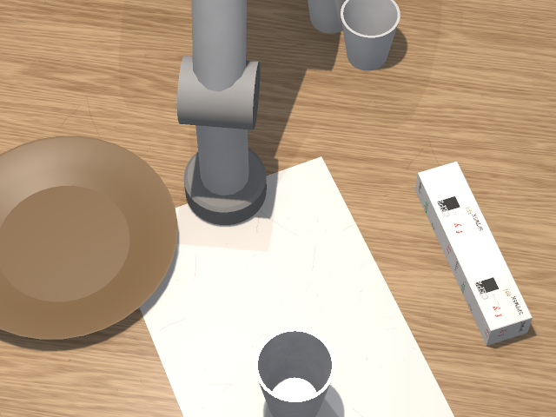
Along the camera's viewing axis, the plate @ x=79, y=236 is 1.5 meters out.
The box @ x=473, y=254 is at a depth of 1.5 meters.
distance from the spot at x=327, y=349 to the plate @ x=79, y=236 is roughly 0.3 meters
